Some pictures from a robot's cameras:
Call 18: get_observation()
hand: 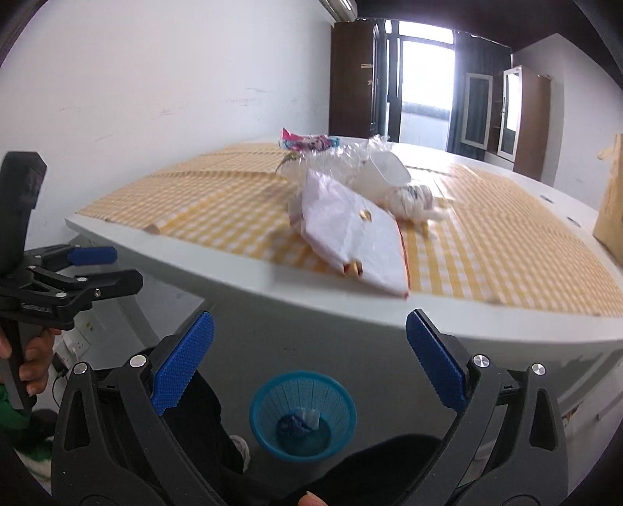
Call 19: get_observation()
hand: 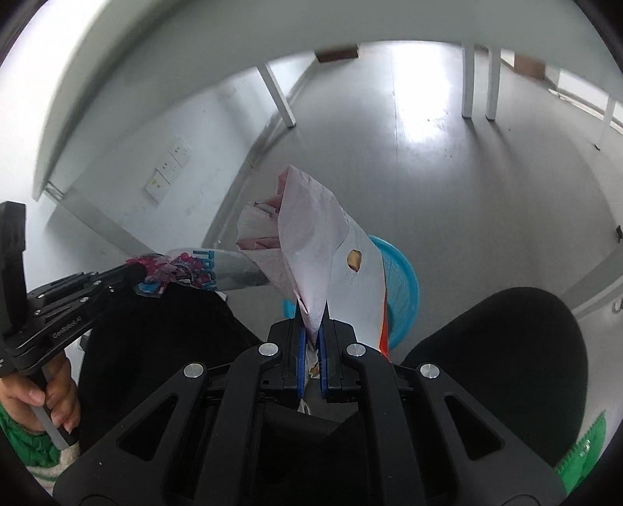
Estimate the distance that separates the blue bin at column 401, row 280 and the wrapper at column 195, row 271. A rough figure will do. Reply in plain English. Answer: Roughly 0.39m in a straight line.
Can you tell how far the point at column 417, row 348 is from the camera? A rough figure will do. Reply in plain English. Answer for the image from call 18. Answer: The camera is 0.09m from the point at column 417, row 348.
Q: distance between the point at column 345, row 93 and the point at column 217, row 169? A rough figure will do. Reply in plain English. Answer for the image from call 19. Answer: Somewhere around 1.04m.
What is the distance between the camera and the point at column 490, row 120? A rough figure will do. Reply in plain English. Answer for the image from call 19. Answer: It's 0.88m away.
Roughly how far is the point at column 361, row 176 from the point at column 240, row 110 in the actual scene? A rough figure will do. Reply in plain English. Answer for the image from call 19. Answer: Estimated: 0.70m.
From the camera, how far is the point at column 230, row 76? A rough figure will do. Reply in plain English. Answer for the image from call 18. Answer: It's 0.84m away.
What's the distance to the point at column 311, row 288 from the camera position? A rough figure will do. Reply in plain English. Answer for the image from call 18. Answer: 0.19m from the camera.
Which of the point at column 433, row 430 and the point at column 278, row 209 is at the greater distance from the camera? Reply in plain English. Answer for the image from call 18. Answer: The point at column 433, row 430 lies farther out.
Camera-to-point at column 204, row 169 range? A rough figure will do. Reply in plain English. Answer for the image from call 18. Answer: Estimated at 0.56m.
